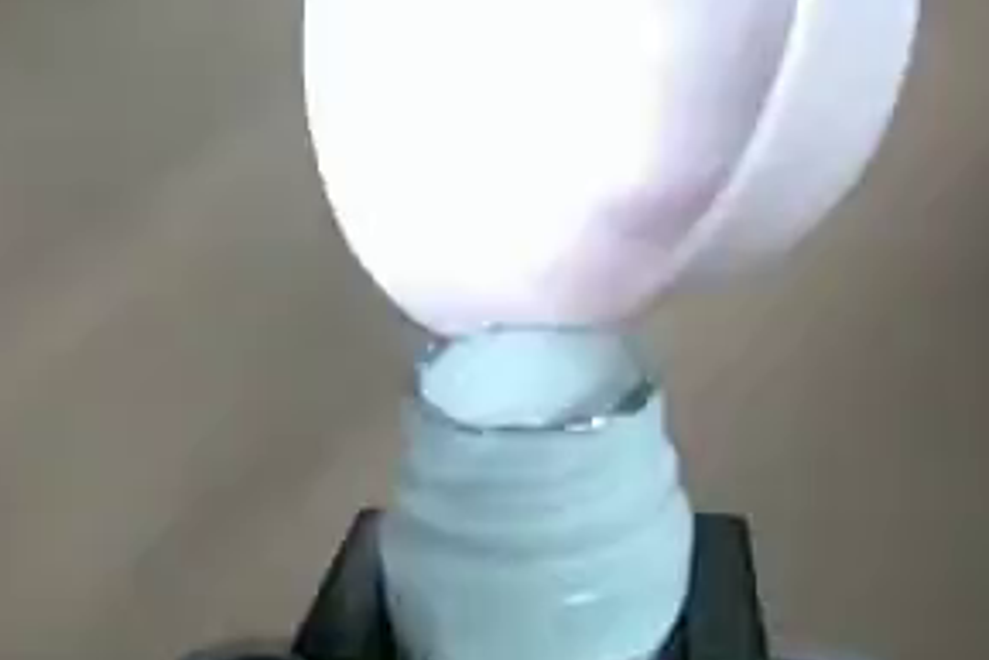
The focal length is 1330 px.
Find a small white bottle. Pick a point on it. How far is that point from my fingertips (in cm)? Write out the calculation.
Where the fingertips would meet: at (555, 579), depth ~ 15.6 cm
Small white bottle: at (538, 524), depth ~ 12.0 cm
Forward = object depth - fingertip depth = 12.0 - 15.6 = -3.6 cm
Right of the fingertips ~ 0.0 cm
Down from the fingertips ~ -1.7 cm
Total distance = sqrt(forward**2 + right**2 + down**2) = sqrt((-3.6)**2 + 0.0**2 + (-1.7)**2) = 4.0 cm
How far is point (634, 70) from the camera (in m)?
0.241
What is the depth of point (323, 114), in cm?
24.4
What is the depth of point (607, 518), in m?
0.122
